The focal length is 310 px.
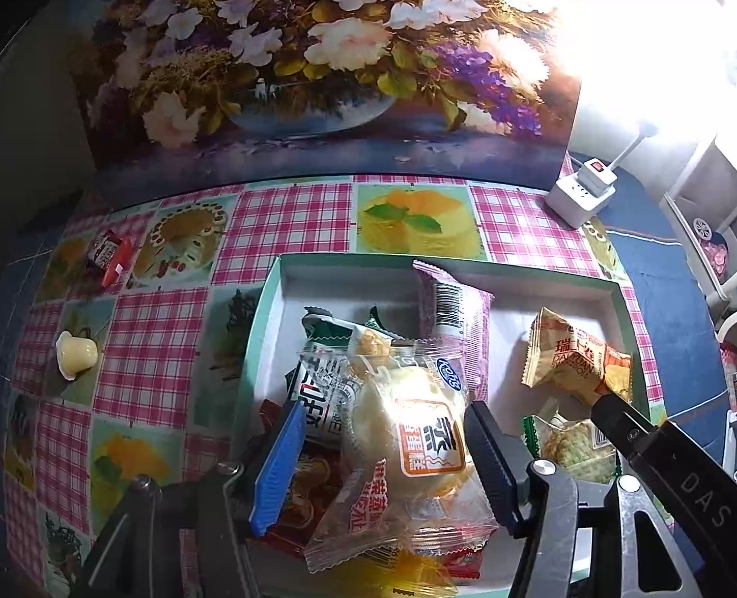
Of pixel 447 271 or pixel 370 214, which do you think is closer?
pixel 447 271

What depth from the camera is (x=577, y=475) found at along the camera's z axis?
128mm

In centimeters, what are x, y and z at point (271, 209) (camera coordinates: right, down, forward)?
(-9.7, -9.0, 29.4)

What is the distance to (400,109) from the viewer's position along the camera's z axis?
0.866 ft

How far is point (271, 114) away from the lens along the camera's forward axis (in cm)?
26.6

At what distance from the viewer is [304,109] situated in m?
0.27

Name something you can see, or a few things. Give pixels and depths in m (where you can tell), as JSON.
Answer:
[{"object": "pale jelly cup", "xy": [76, 354]}, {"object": "orange label", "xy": [409, 435], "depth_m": 0.106}, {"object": "pink checked tablecloth", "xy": [145, 344], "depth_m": 0.224}, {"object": "red packet", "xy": [110, 255]}]

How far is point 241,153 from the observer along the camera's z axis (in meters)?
0.29

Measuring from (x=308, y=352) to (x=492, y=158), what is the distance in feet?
0.91

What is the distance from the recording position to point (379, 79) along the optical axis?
0.795ft

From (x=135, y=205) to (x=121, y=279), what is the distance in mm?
135

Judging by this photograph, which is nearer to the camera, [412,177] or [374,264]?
[374,264]

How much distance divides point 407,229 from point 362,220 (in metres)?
0.04

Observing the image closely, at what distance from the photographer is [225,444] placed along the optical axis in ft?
0.61

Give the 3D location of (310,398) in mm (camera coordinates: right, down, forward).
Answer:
(-29, 49, 147)

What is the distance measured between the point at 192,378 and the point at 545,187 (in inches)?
15.98

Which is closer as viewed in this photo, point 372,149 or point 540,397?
point 540,397

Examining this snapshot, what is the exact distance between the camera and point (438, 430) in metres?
0.11
